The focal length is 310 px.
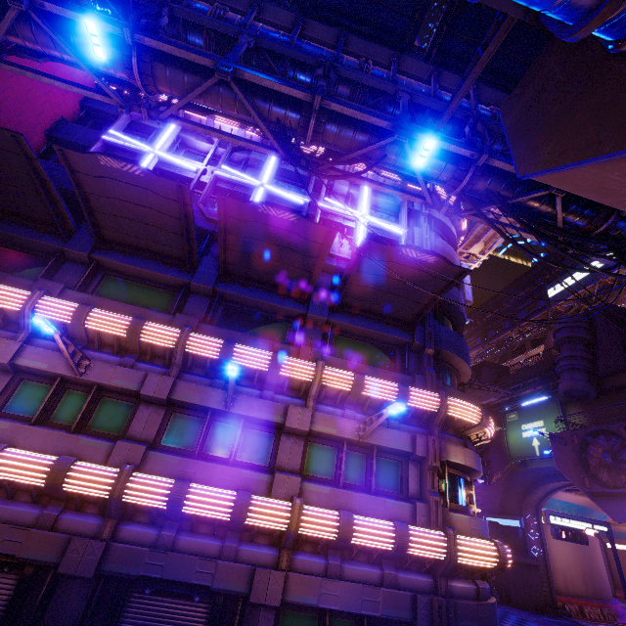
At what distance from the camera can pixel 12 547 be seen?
8.11m

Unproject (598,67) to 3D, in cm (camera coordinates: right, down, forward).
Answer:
(455, -392, 499)

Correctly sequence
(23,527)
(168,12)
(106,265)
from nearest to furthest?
(23,527), (168,12), (106,265)

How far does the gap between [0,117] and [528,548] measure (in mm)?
53512

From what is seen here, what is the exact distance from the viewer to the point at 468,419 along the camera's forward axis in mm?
12680

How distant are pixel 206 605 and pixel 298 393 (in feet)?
21.7

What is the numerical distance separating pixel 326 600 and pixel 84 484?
7599mm

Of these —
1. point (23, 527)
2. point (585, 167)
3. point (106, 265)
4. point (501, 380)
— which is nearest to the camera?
point (585, 167)

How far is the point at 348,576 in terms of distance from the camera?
968 centimetres

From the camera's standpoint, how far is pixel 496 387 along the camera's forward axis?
19.1 meters

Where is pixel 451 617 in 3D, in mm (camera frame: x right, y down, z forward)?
(4166, 9172, 9422)

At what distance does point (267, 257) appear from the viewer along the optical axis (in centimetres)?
1233

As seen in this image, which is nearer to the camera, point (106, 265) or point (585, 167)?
point (585, 167)

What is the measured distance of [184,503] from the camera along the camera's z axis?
897 centimetres

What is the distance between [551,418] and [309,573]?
32.9 m

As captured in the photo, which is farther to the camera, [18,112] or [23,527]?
[18,112]

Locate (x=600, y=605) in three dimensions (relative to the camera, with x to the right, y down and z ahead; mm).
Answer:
(31270, 31910, 34094)

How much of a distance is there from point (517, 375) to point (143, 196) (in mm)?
46755

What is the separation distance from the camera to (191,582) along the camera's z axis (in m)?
8.58

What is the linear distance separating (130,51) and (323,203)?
9.93 m

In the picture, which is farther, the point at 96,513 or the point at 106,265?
the point at 106,265

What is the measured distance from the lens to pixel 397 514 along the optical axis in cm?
1058

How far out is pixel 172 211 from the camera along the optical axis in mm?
11078
